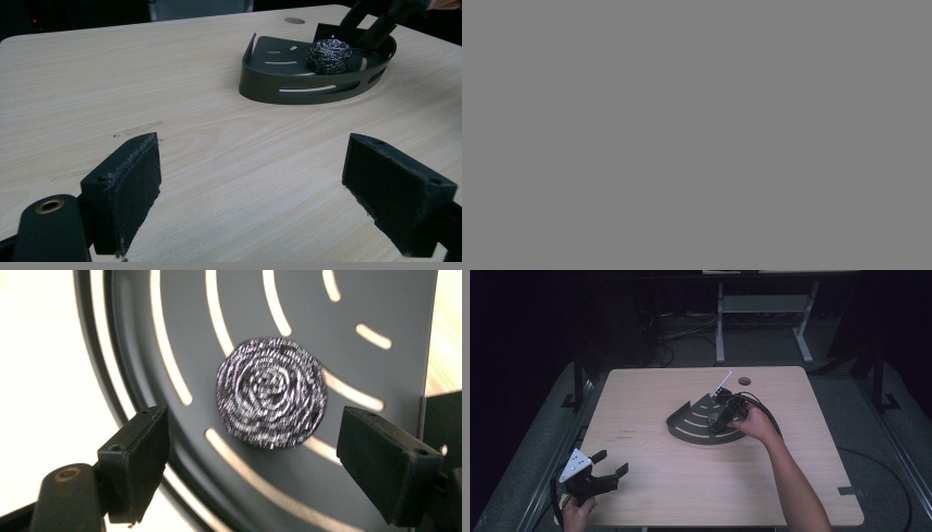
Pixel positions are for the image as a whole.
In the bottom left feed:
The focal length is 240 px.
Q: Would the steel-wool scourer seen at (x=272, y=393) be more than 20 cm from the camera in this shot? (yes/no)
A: No.
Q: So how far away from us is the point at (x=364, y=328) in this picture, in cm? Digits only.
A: 15.8
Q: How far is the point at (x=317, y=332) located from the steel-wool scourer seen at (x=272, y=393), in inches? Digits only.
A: 2.8
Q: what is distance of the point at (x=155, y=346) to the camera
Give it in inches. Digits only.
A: 6.4
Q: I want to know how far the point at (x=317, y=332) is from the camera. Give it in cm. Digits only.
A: 15.9
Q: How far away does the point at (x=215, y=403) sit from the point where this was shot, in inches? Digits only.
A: 6.2
